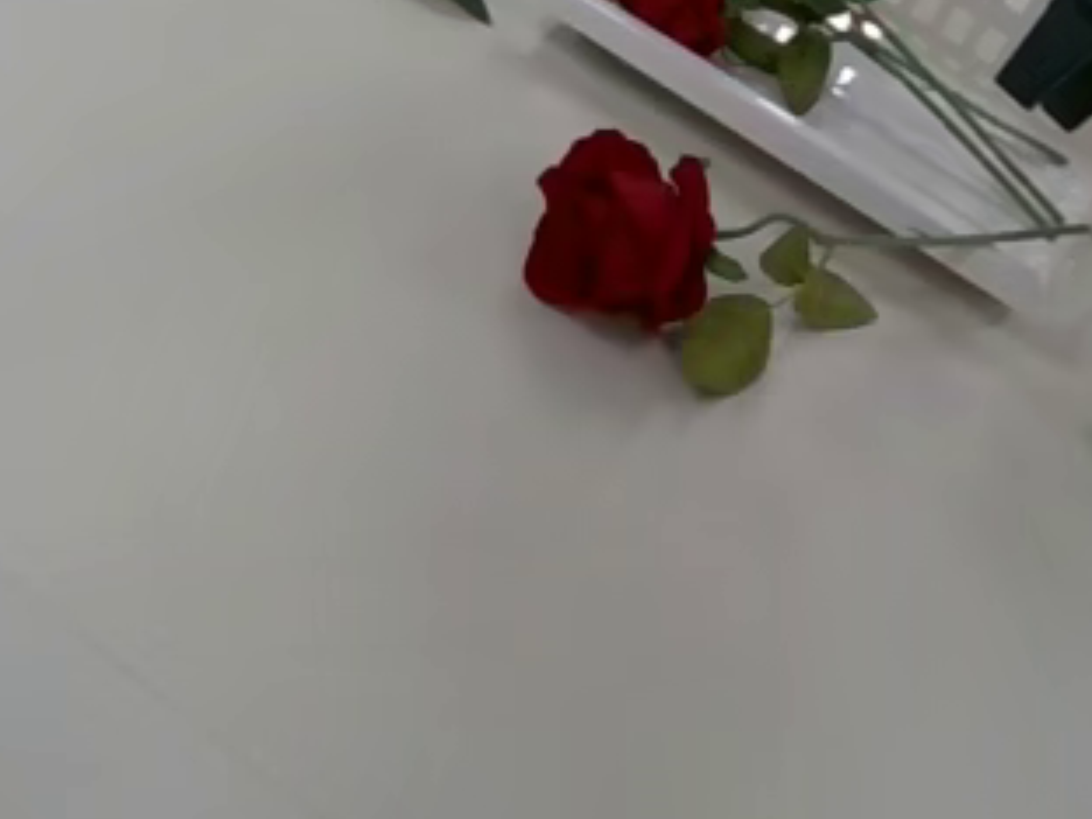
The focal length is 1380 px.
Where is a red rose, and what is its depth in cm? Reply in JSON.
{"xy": [610, 225], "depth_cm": 58.4}
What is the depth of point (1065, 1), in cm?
61.9
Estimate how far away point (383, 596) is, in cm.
47.7
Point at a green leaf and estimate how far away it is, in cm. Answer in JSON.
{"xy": [733, 341], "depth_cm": 61.4}
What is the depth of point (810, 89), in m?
0.801
